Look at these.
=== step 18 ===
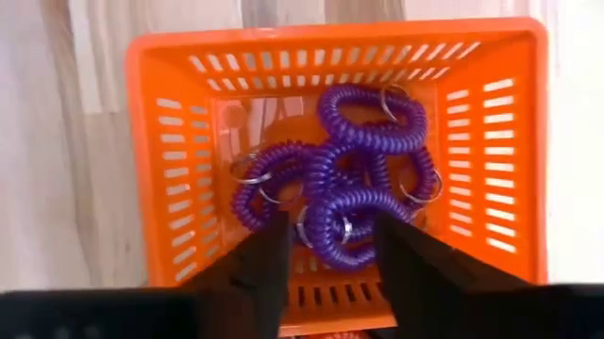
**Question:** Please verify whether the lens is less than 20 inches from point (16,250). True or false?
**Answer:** true

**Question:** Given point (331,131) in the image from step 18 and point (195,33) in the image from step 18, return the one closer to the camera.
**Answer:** point (195,33) in the image from step 18

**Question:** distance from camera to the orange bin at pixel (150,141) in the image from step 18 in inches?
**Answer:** 4.4 inches

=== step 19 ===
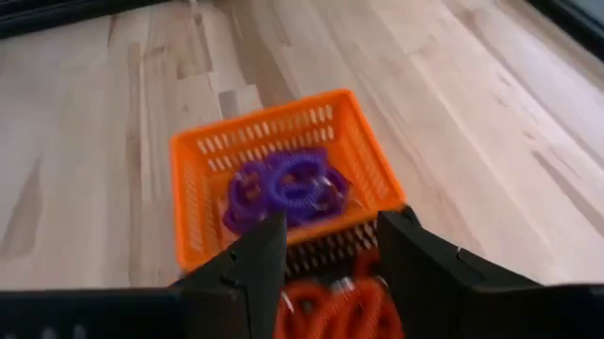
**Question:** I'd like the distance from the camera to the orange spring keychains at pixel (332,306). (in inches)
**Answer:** 7.7 inches

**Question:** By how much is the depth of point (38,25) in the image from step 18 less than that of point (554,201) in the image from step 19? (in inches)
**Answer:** 3.7 inches

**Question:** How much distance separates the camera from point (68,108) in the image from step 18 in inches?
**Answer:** 6.4 inches

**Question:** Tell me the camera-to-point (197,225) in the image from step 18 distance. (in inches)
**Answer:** 5.6 inches

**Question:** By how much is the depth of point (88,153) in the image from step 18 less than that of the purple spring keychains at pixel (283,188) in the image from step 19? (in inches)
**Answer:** 3.0 inches

